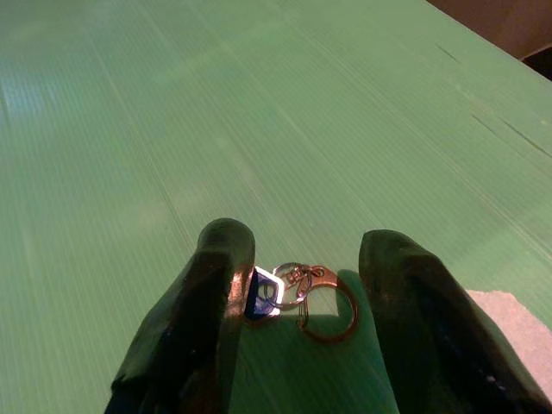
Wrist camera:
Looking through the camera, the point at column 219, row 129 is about 18.9 cm away.
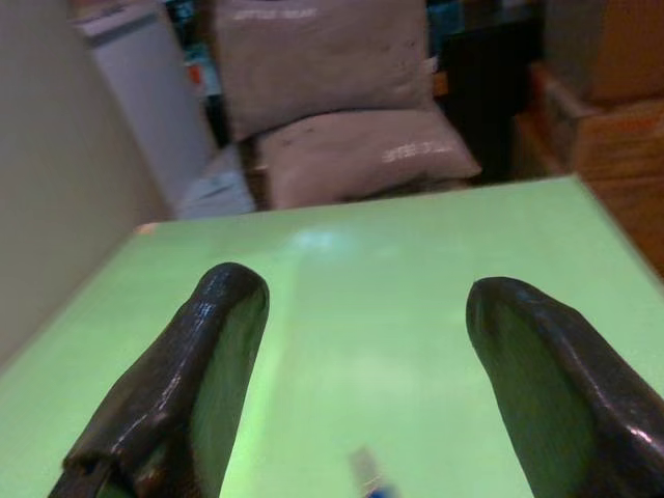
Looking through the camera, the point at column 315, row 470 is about 29.2 cm away.
